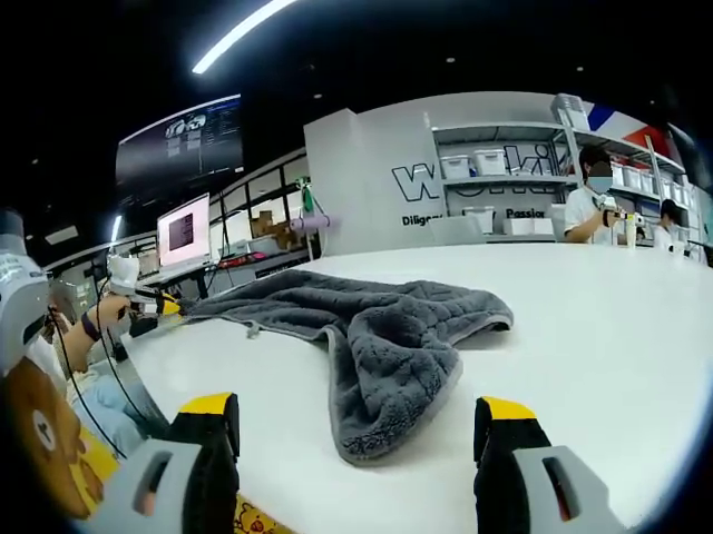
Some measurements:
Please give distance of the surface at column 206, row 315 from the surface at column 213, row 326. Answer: 70mm
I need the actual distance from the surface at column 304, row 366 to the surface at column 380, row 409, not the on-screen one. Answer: 139mm
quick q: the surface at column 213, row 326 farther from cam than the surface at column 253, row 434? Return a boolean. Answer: true
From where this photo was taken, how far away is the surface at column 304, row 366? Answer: 242mm
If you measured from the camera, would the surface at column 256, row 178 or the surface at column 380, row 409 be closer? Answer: the surface at column 380, row 409
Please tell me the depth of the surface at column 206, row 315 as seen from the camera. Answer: 463mm
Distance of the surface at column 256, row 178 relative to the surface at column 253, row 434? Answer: 5040mm
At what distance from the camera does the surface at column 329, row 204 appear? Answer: 2908mm
